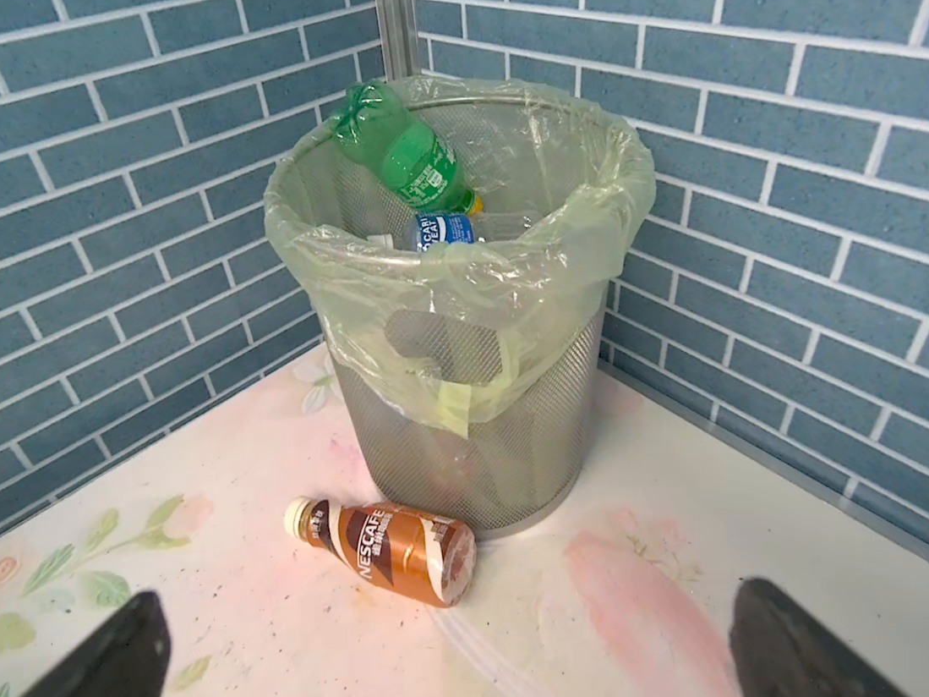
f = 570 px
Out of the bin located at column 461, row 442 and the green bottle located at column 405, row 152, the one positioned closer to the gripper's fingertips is the bin.
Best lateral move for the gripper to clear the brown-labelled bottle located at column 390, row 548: right.
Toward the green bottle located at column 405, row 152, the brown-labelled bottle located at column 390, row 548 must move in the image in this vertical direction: up.
